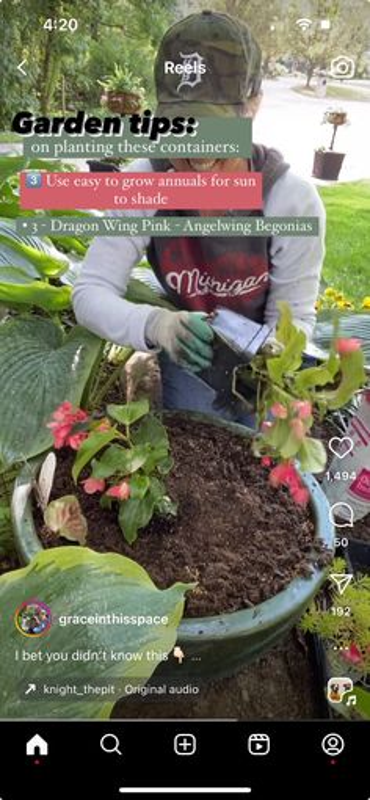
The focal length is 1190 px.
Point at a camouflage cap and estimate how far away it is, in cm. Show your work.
Location: (207, 66)
Endpoints: (157, 110), (248, 30)
Size in pixels = √((248 - 157)² + (110 - 30)²) = 121 px
True size ≈ 20.4 cm
Depth = focal length · true size / size in pixels = 1190 · 20.4 / 121 = 200.6 cm
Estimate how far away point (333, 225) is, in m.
2.134
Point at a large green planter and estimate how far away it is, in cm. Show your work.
Location: (223, 629)
Endpoints: (13, 523), (292, 623)
Size in pixels = √((292 - 13)² + (623 - 523)²) = 296 px
True size ≈ 52.7 cm
Depth = focal length · true size / size in pixels = 1190 · 52.7 / 296 = 211.9 cm
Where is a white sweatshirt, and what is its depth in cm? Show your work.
Location: (132, 250)
Endpoints: (72, 297), (323, 240)
Size in pixels = √((323 - 72)² + (297 - 240)²) = 257 px
True size ≈ 49.7 cm
Depth = focal length · true size / size in pixels = 1190 · 49.7 / 257 = 230.1 cm
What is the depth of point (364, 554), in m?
2.342
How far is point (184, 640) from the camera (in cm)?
206.1
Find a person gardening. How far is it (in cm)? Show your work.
Location: (206, 256)
Endpoints: (181, 407), (234, 21)
Size in pixels = √((234 - 181)² + (407 - 21)²) = 390 px
True size ≈ 73.5 cm
Depth = focal length · true size / size in pixels = 1190 · 73.5 / 390 = 224.3 cm
